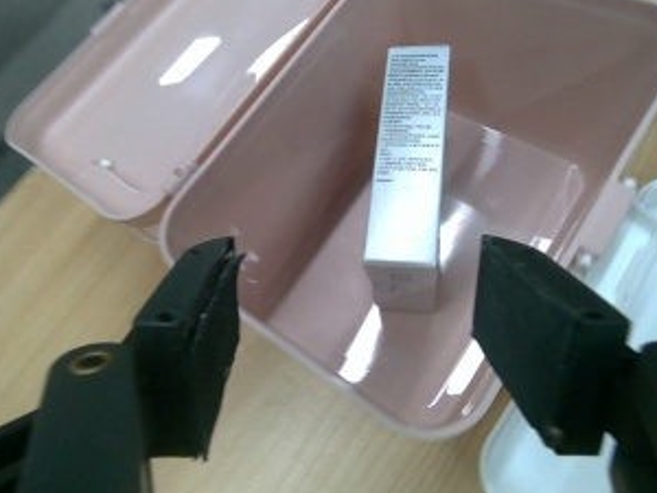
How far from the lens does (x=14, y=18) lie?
4.632 ft

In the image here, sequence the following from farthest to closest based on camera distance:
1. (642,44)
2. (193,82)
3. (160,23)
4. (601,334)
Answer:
(160,23) > (193,82) > (642,44) > (601,334)

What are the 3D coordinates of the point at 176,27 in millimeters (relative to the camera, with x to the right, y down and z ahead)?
(-106, -153, 325)

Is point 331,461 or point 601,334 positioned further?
point 331,461

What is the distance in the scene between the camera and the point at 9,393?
1.084ft

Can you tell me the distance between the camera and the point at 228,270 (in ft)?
0.298

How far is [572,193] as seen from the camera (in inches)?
12.53

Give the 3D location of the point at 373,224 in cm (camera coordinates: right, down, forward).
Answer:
(2.0, -1.0, 22.0)

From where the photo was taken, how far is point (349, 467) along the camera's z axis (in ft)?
0.908

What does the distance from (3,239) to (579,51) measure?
0.434 metres

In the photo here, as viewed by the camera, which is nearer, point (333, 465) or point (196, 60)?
point (333, 465)

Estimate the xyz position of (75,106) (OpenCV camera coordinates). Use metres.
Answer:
(-0.171, -0.095, 0.312)

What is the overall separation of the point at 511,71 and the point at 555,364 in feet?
0.846

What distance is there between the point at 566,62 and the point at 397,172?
12.0 centimetres

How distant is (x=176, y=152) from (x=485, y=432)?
9.51 inches

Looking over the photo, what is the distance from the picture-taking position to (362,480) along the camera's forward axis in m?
0.273

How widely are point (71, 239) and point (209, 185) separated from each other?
0.208m

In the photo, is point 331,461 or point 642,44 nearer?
point 642,44

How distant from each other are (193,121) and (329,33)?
0.097m

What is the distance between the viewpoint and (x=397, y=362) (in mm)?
295

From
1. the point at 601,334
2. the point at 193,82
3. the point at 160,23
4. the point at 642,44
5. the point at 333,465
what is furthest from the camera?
the point at 160,23

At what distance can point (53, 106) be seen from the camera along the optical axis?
306 millimetres

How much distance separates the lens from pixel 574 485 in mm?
256
